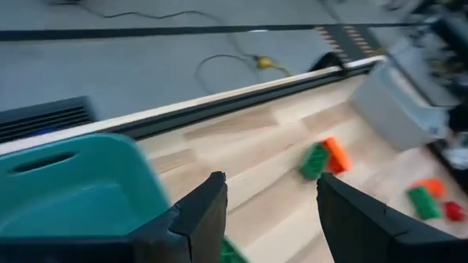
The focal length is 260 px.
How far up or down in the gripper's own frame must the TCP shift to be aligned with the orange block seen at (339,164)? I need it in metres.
down 0.135 metres
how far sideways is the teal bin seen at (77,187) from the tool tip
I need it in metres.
left 0.190 metres
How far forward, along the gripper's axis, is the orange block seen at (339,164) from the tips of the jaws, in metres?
0.300 metres
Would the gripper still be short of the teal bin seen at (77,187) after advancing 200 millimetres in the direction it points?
no
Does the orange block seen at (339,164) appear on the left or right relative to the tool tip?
right
